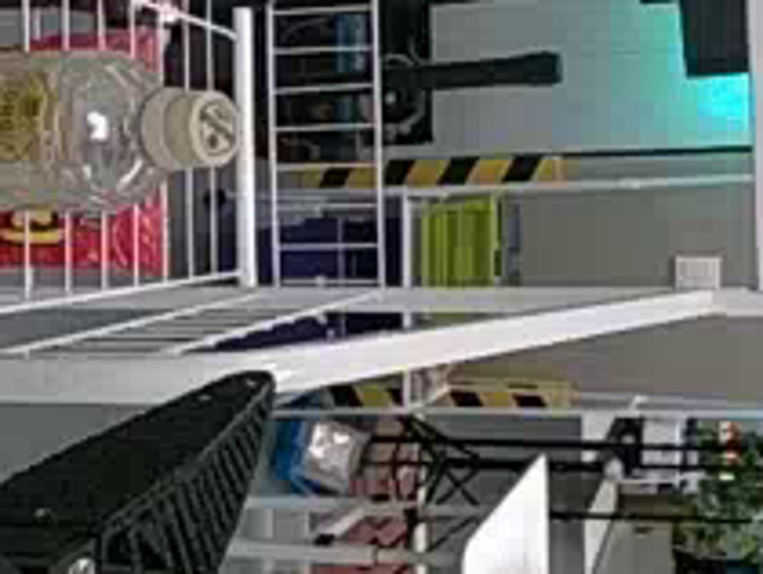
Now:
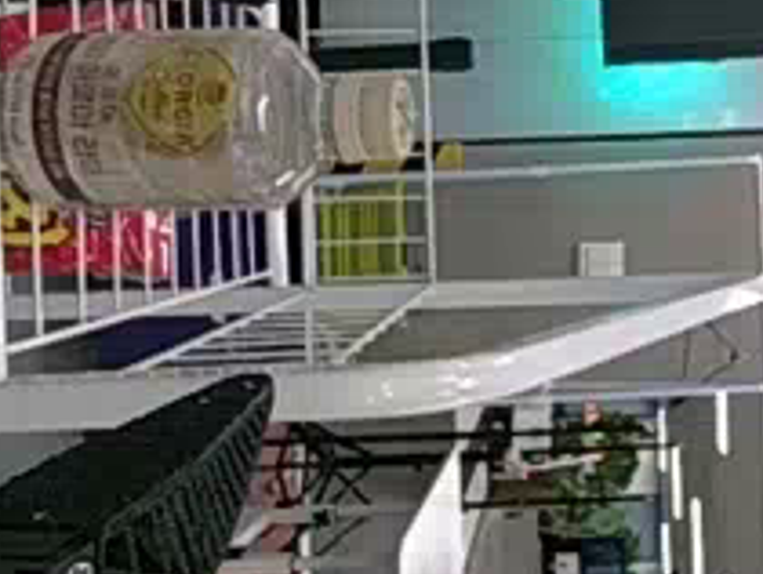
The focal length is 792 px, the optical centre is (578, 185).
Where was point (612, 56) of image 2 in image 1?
[691, 68]
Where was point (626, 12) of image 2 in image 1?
[700, 24]
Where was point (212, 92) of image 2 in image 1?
[28, 107]
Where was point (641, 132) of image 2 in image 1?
[742, 145]
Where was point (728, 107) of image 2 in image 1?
out of view
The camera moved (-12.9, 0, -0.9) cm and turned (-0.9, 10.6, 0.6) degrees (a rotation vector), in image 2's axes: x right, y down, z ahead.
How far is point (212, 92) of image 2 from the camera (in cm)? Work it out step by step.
Match in image 1: (28, 107)
Lens distortion: small
Without the rotation = (28, 107) rotated by (0.9, -10.6, -0.6) degrees = (-227, 88)
Shift in x = -227 - 212 = -439 px
Pixels from centre = -227 - 578 = -805 px
Depth = (focal length * move right - pixels from centre * move ahead) / shift = (792 * (-12.9) - (-805) * (-0.9)) / (-439) = (-10216.8 - 724.5) / (-439) = -10941.3 / (-439) = 24.9 cm
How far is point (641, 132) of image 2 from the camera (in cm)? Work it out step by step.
Match in image 1: (742, 145)
Lens distortion: small
Without the rotation = (742, 145) rotated by (0.9, -10.6, -0.6) degrees = (593, 133)
Shift in x = 593 - 641 = -48 px
Pixels from centre = 593 - 578 = 15 px
Depth = (focal length * move right - pixels from centre * move ahead) / shift = (792 * (-12.9) - 15 * (-0.9)) / (-48) = (-10216.8 - (-13.5)) / (-48) = -10203.3 / (-48) = 212.6 cm
